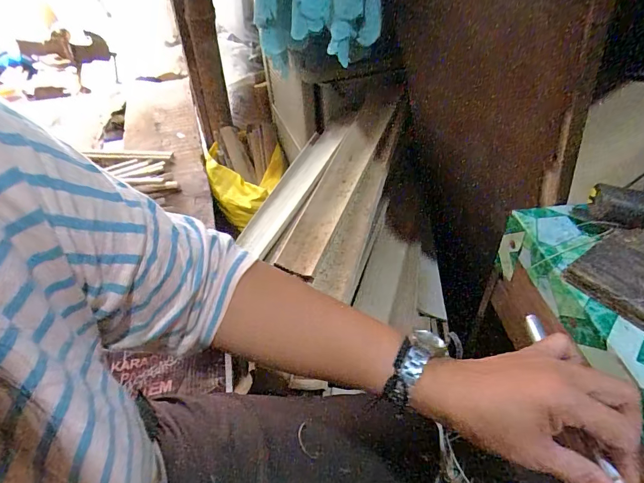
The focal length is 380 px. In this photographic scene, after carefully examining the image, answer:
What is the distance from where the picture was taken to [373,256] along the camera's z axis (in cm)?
70.5

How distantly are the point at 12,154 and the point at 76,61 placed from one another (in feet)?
7.614

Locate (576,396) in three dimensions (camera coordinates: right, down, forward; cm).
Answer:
(16.1, 9.8, 24.2)

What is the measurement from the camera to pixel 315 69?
0.680 metres

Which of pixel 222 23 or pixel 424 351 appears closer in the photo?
pixel 424 351

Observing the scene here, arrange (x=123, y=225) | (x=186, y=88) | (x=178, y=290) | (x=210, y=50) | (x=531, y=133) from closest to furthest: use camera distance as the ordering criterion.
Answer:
(x=123, y=225) < (x=178, y=290) < (x=531, y=133) < (x=210, y=50) < (x=186, y=88)

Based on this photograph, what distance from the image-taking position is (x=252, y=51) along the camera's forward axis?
1149mm

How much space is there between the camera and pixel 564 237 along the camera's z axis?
0.413 metres

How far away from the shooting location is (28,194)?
0.619ft

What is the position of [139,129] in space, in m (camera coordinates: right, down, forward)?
(-0.651, -0.402, 1.361)

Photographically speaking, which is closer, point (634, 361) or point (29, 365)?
point (29, 365)

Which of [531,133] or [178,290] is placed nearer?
[178,290]

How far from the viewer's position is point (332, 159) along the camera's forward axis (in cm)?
67.7

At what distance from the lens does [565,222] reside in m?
0.432

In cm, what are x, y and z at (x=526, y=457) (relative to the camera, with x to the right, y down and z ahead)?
(13.5, 14.2, 25.0)

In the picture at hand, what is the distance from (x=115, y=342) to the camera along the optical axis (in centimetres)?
29.2

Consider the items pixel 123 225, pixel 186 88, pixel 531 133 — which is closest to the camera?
pixel 123 225

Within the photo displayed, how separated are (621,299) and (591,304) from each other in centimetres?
2.2

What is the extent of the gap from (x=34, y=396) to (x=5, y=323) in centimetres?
3.5

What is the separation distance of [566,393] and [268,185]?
33.55 inches

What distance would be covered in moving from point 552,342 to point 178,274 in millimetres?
294

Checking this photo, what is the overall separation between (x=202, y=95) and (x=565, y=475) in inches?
47.72

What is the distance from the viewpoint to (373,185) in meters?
0.634
